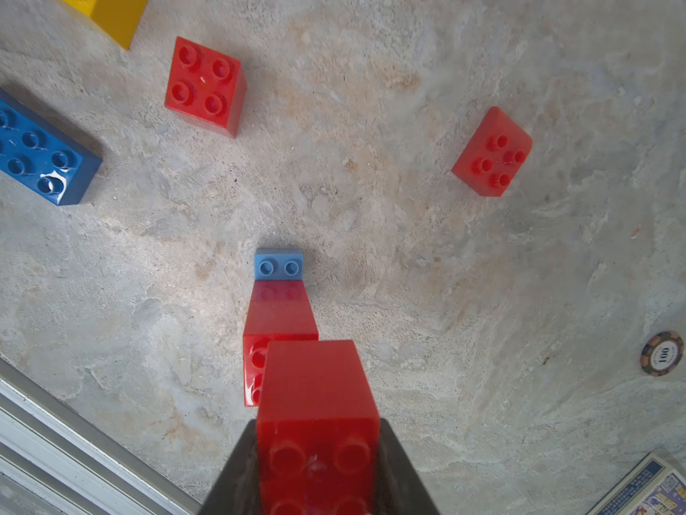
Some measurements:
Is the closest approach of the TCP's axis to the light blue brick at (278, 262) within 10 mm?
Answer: no
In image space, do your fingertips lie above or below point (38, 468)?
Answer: above
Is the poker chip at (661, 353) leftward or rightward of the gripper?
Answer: right
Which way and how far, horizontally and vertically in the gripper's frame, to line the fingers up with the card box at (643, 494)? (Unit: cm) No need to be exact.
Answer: right: 31 cm and down: 23 cm
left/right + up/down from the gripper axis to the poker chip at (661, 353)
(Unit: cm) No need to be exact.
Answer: right: 31 cm and down: 11 cm
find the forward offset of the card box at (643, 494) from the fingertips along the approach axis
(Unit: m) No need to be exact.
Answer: approximately 0.11 m
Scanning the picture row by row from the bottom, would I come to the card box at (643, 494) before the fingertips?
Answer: yes
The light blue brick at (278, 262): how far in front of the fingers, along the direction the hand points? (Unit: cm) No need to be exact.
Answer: approximately 12 cm
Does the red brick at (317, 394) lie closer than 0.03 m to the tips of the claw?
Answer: yes
